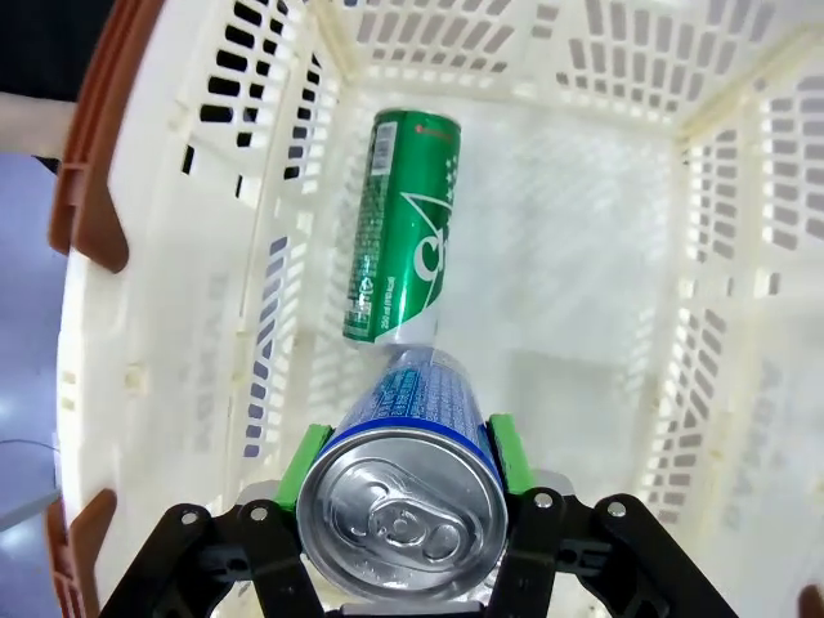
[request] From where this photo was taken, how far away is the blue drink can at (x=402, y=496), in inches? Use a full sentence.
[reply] The camera is separated from the blue drink can at (x=402, y=496) by 4.3 in.
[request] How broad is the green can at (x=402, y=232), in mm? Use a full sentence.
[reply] A gripper closing on the green can at (x=402, y=232) needs an opening of about 50 mm.
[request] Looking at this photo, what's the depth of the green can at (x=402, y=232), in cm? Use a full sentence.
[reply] Measured from the camera, the green can at (x=402, y=232) is 23.3 cm away.
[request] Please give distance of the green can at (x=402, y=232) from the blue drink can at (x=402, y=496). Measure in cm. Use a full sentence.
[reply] Between the green can at (x=402, y=232) and the blue drink can at (x=402, y=496), the distance is 15.2 cm.
